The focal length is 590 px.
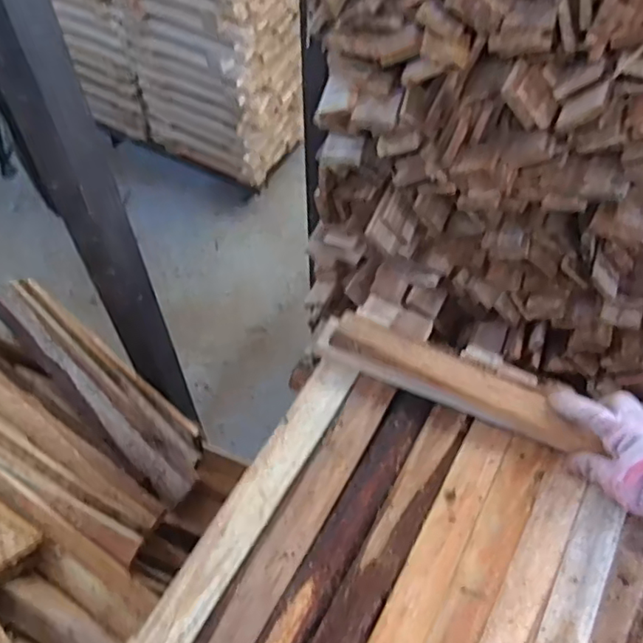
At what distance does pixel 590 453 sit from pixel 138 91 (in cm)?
246.5

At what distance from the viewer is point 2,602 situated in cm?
67.5

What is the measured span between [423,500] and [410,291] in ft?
2.801

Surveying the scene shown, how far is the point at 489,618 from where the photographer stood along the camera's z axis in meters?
0.453

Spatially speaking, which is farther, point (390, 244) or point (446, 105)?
point (390, 244)

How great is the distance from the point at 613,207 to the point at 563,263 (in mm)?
178

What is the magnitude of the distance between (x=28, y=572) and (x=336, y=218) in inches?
38.04

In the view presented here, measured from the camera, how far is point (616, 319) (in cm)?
113.4

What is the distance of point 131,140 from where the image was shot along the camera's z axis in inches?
108.89

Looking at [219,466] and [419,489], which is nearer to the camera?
[419,489]

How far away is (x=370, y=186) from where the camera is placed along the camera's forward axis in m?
1.290

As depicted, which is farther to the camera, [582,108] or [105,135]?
[105,135]

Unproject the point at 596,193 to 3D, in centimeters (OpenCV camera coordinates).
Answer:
(45.6, -19.8, 101.8)

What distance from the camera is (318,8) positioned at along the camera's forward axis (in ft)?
3.501

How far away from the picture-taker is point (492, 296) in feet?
4.199

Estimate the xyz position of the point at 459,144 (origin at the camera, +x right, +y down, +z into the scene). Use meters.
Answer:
(0.235, -0.281, 1.064)

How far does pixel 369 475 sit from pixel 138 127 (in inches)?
97.46

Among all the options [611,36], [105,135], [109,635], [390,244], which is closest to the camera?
[109,635]

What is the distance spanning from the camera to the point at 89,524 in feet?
2.390

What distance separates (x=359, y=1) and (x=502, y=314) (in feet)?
2.098

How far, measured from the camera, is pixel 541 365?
1280 mm

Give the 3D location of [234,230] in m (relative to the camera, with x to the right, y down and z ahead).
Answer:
(-0.351, -0.339, 2.585)

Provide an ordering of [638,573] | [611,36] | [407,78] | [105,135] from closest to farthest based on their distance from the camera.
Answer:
[638,573]
[611,36]
[407,78]
[105,135]
